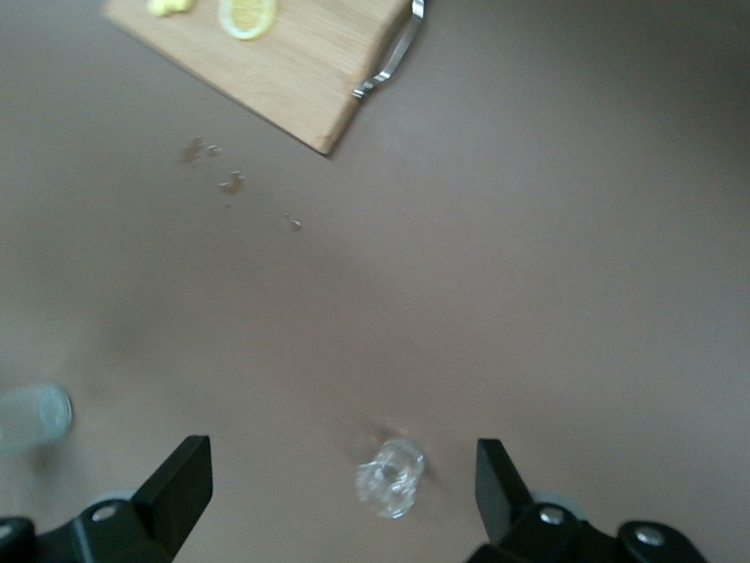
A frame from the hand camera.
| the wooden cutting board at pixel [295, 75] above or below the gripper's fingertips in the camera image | above |
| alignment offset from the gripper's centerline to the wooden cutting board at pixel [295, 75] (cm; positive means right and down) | -6.6, -22.7 |
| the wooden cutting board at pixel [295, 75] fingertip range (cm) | 38.2 |
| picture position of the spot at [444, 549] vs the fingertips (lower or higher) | lower |
